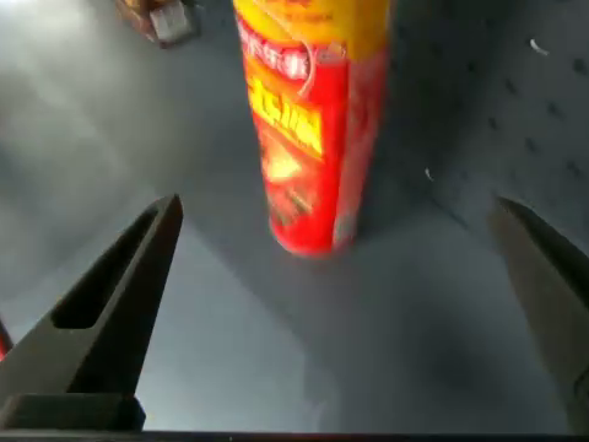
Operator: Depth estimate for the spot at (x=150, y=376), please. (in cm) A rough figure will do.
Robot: Maybe 26 cm.
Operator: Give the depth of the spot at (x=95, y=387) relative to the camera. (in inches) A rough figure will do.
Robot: About 3 in.
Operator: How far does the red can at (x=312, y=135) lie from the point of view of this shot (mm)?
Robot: Roughly 199 mm from the viewpoint.
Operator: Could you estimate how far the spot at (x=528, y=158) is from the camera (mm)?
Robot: Close to 236 mm.
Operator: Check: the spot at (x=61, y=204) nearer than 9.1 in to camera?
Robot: No.
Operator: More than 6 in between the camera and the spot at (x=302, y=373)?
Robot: Yes.
